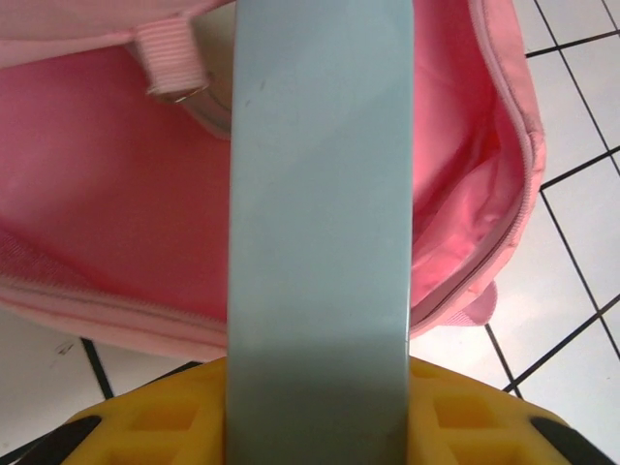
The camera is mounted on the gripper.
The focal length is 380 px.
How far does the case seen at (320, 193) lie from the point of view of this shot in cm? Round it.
Roughly 7 centimeters.
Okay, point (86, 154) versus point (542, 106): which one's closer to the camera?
It's point (86, 154).
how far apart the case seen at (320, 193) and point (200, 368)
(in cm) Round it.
The distance is about 5 centimeters.
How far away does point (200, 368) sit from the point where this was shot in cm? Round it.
Around 8 centimeters.
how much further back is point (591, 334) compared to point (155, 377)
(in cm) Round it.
About 10 centimeters further away.
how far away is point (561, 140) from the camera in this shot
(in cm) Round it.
30 centimeters from the camera.
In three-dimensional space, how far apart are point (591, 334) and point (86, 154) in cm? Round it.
33 centimeters or so.
